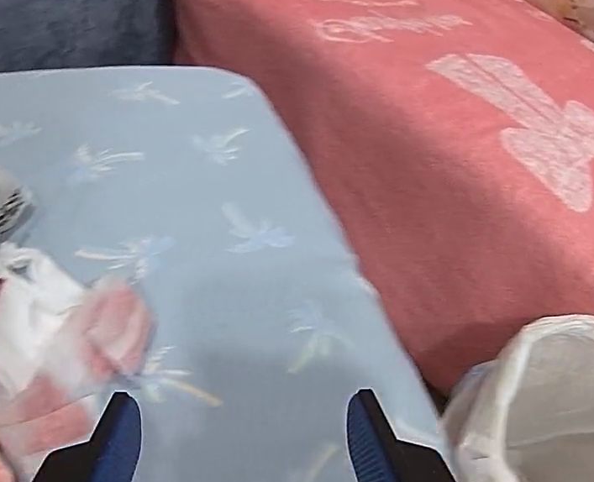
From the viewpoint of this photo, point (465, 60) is 54.4 cm away.
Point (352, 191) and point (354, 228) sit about 4.0 cm from each other.
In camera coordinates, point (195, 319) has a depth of 28.2 cm.
